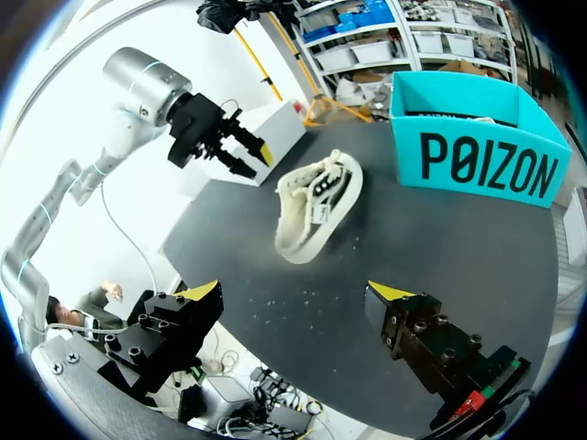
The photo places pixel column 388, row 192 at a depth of 14.0 inches.
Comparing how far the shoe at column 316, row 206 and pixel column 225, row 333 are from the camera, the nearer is the shoe at column 316, row 206.
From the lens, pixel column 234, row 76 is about 61.2 inches away.
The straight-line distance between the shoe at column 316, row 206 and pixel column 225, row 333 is 51.2 inches.
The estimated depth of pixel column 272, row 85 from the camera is 52.6 inches.
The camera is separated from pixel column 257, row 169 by 22.1 inches.
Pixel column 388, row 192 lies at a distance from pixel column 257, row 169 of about 14.8 inches.
